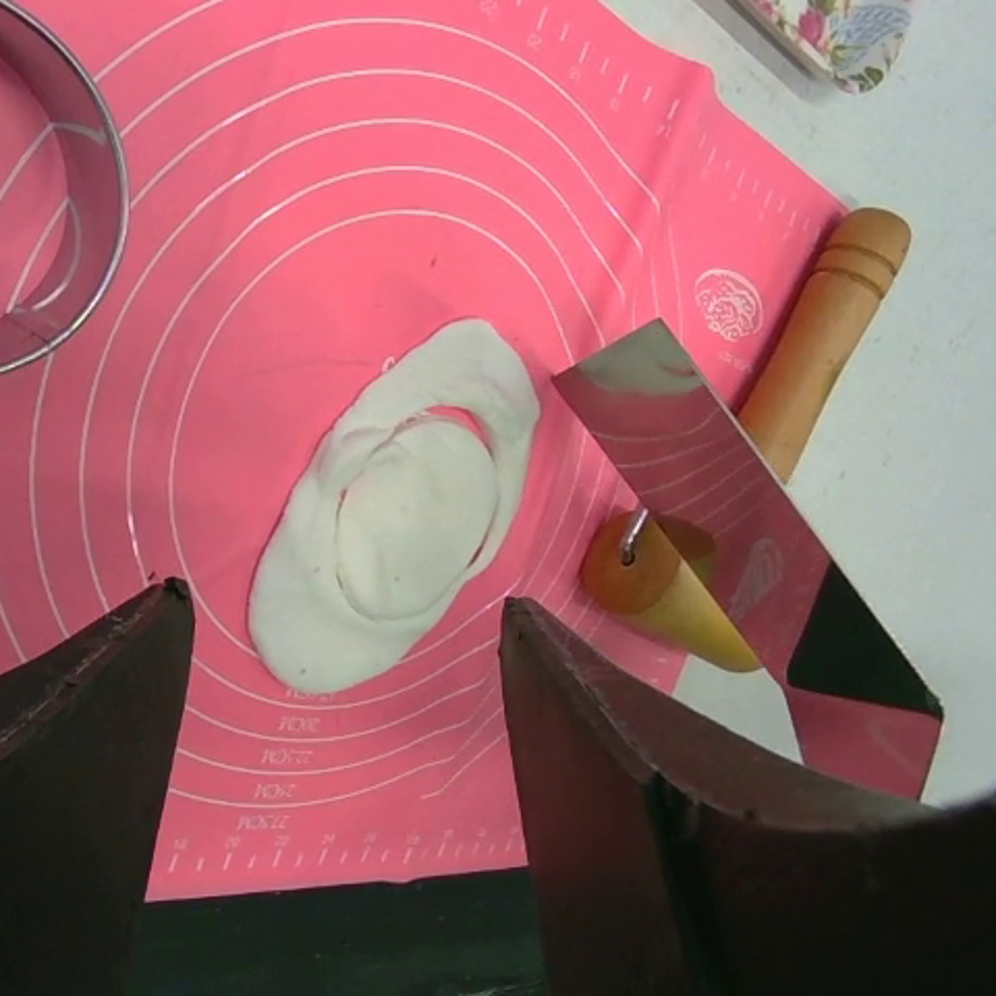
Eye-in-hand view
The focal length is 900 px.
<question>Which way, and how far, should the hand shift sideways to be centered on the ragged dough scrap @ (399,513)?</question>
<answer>Right: 1.2 cm.</answer>
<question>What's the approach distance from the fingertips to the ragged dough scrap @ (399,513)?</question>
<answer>9.4 cm.</answer>
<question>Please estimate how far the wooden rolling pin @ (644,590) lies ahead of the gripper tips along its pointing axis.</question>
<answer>9.8 cm.</answer>
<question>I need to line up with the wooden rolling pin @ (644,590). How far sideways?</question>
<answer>Right: 10.0 cm.</answer>
